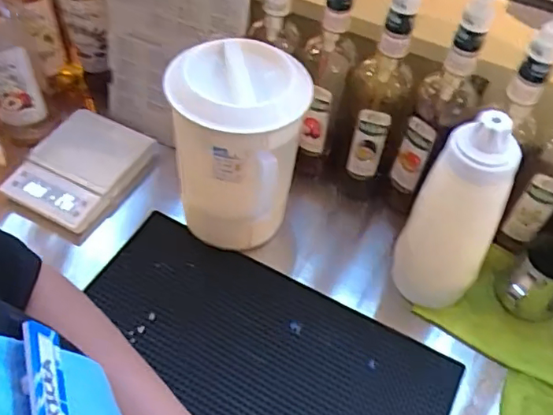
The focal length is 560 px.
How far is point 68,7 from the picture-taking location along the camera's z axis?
2.544 feet

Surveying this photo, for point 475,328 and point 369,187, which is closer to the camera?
point 475,328

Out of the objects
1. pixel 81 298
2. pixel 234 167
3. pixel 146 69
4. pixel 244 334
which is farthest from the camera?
pixel 146 69

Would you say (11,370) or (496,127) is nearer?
(11,370)

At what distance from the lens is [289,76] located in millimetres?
613

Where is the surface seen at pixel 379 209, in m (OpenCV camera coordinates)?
(0.144, 0.003, 0.789)

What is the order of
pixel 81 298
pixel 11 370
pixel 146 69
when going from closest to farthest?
pixel 11 370 < pixel 81 298 < pixel 146 69

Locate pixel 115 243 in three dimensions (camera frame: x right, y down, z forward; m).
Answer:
(-0.208, 0.046, 0.729)

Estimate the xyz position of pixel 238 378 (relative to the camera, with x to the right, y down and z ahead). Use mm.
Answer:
(-45, 200, 661)

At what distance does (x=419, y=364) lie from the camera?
2.139 feet

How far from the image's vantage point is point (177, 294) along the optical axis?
0.703 metres

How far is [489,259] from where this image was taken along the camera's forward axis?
0.737 metres

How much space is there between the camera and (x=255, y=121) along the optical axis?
0.558m

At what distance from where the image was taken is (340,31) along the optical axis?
656mm

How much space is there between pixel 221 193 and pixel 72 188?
0.230 meters

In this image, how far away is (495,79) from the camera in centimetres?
69.8

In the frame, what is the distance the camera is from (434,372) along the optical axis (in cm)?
64.5

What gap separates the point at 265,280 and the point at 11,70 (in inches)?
16.30

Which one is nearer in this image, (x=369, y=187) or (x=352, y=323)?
(x=352, y=323)

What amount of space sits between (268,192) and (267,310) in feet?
0.523

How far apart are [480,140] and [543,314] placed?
29.3 cm

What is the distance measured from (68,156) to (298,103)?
0.344 m

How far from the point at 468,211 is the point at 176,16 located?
41.6 cm
